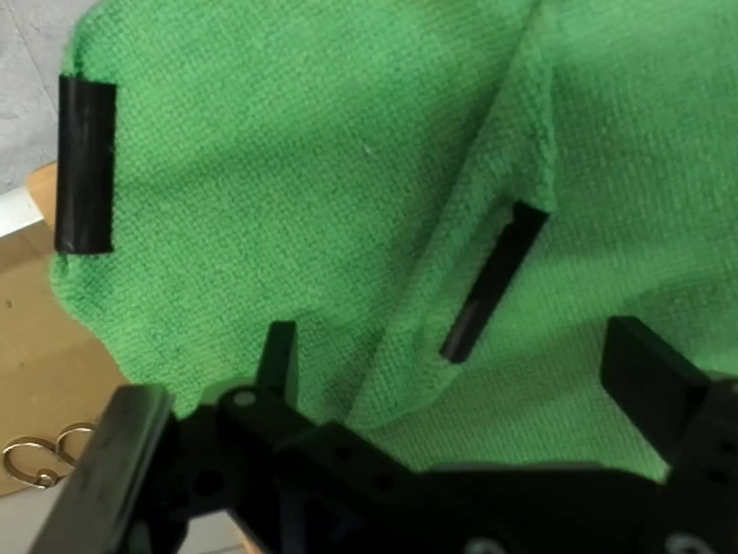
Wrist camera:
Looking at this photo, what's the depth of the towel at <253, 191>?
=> Estimated at 16.8 cm.
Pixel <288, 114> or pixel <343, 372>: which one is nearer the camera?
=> It looks like pixel <288, 114> is nearer.
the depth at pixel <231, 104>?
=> I'd say 15.9 cm.
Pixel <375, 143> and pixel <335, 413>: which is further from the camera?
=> Pixel <335, 413>.
